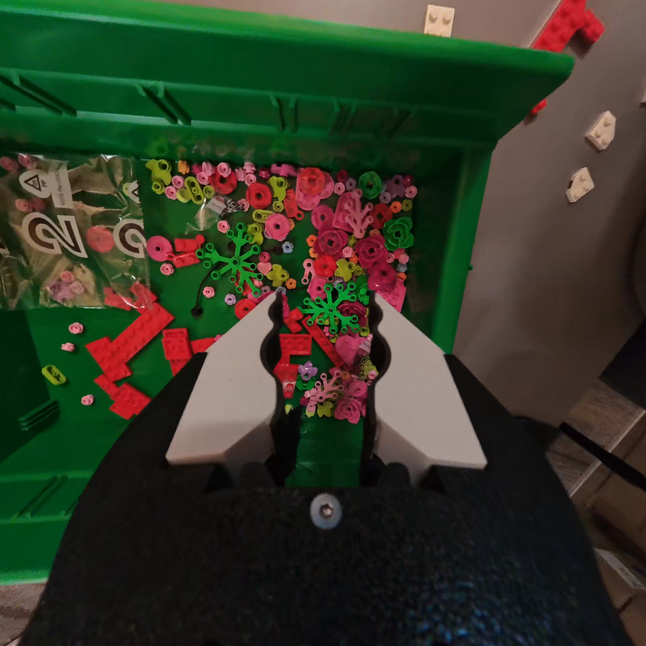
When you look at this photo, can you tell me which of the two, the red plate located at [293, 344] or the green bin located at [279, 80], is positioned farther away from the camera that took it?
The red plate.
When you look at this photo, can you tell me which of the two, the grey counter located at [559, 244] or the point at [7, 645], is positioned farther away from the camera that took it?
The point at [7, 645].
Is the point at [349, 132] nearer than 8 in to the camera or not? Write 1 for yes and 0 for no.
1
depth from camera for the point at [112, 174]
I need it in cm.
About 15.4 cm.
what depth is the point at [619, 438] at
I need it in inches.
About 53.2 in.
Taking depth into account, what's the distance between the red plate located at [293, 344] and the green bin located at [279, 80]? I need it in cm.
About 14.9 cm.
